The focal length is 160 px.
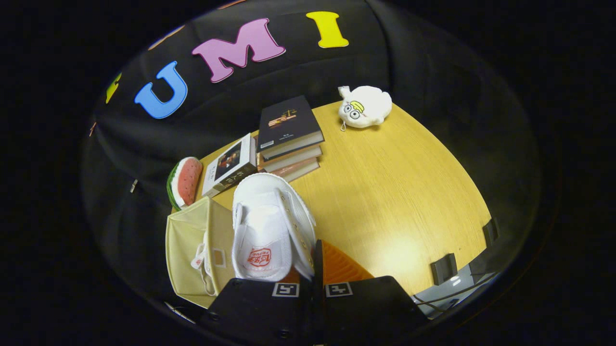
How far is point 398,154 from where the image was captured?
381mm

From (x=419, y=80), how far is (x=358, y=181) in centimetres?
80.9

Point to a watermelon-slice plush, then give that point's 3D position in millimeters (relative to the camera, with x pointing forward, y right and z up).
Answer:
(185, 181), at (475, -500, -13)

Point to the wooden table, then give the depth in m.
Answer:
(399, 192), 0.322 m

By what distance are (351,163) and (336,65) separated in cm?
58.0

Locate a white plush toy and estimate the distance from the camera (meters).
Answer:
[364, 106], 0.410 meters

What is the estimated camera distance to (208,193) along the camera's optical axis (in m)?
0.464

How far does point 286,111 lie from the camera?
0.452 m

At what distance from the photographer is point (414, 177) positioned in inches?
12.91

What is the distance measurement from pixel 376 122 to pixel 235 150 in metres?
0.473

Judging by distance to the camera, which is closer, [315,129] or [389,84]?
[315,129]

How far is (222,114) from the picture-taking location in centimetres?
58.9

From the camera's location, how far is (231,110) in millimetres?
594

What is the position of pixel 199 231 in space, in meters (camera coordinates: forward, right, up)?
(0.317, -0.299, -0.161)

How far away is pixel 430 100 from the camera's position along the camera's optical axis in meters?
0.589

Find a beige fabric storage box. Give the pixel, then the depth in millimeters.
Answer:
(185, 240), 278 millimeters

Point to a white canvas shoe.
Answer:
(269, 226)

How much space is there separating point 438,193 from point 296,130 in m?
0.387

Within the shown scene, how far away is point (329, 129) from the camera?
1.706 ft

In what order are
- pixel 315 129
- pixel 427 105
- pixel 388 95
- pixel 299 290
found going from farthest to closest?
pixel 427 105, pixel 388 95, pixel 315 129, pixel 299 290

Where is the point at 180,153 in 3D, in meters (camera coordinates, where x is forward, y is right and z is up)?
(0.638, -0.730, 0.162)

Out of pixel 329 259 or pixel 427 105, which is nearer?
pixel 329 259
